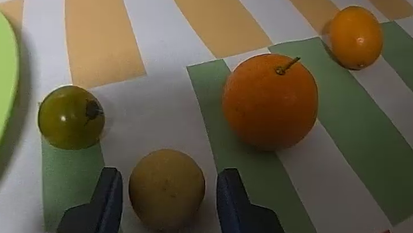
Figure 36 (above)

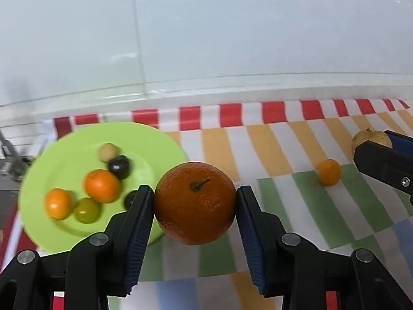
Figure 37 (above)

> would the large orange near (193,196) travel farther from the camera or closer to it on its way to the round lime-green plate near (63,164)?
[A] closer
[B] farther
B
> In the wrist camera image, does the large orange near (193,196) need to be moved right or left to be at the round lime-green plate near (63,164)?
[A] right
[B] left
B
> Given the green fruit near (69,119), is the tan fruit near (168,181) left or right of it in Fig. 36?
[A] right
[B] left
A
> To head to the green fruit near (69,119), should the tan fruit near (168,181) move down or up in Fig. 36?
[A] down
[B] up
B
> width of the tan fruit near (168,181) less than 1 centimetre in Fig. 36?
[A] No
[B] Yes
A
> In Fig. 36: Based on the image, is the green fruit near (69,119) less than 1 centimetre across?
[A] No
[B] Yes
A
